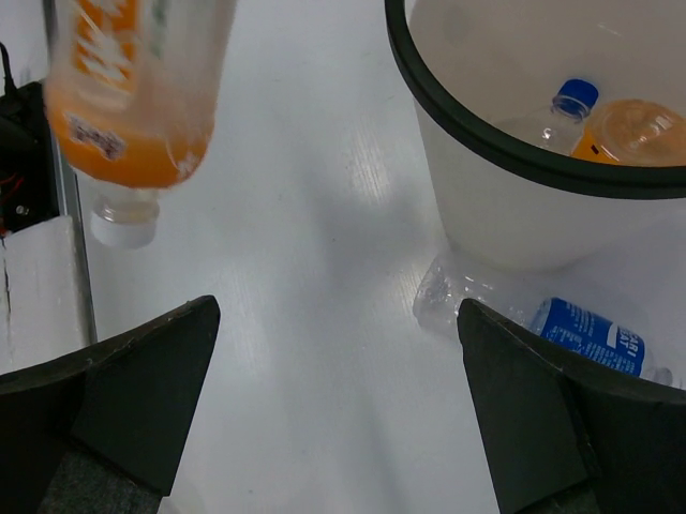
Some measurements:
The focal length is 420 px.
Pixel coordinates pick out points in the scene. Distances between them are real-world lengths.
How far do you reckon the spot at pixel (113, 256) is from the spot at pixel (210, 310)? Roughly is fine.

About 39 centimeters.

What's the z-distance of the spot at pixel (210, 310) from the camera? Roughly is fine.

About 15 centimeters.

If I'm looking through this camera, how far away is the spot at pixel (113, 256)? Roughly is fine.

About 47 centimeters.

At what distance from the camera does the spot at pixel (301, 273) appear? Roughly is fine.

About 42 centimeters.

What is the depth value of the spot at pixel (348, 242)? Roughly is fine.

About 42 centimeters.

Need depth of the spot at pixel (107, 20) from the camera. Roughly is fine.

About 14 centimeters.

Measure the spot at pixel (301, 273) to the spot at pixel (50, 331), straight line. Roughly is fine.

About 29 centimeters.

